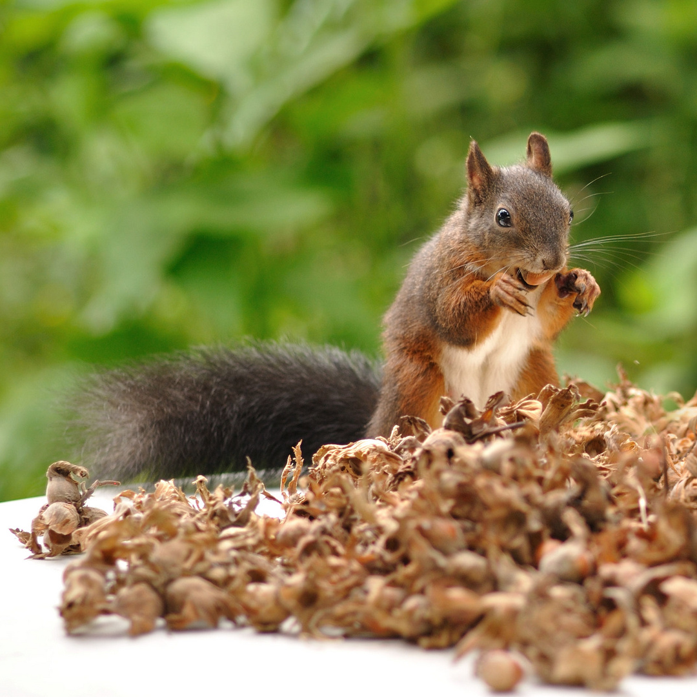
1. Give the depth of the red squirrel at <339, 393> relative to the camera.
27.8 in.
